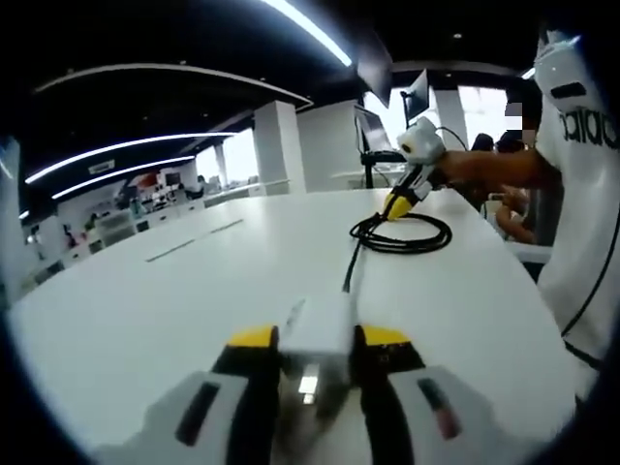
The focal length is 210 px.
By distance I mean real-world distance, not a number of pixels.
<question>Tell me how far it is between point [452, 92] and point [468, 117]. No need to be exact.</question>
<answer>Around 0.8m</answer>
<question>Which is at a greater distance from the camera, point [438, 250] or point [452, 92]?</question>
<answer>Point [452, 92]</answer>
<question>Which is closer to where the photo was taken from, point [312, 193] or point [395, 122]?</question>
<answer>Point [312, 193]</answer>
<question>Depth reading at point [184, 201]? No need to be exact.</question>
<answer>Around 3.1m</answer>
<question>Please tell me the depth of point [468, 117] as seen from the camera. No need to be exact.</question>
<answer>Around 3.3m</answer>
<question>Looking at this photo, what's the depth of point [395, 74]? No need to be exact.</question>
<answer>Around 3.4m</answer>
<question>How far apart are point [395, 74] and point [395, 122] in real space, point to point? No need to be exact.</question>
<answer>Around 1.3m</answer>
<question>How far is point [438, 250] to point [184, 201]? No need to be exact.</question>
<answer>Around 3.9m</answer>
